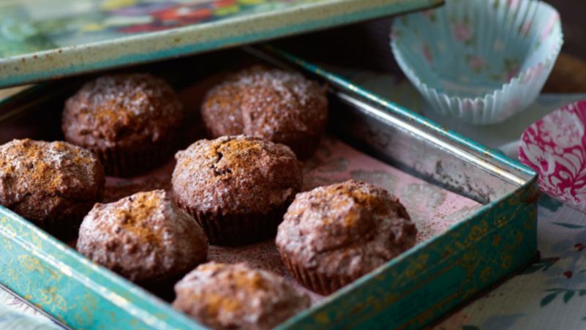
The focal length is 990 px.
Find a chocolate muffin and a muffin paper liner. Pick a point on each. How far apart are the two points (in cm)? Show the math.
Chocolate muffin: pixel (343, 234), depth ≈ 45.3 cm
Muffin paper liner: pixel (238, 225), depth ≈ 50.5 cm
Gap in the image plane ≈ 4.7 cm
Depth gap = 50.5 - 45.3 = 5.2 cm
Total distance = √(gap in the image plane² + depth gap²) = √(4.7² + 5.2²) = 7.0 cm
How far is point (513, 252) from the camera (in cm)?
47.4
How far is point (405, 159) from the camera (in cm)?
55.3
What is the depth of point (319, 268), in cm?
45.5
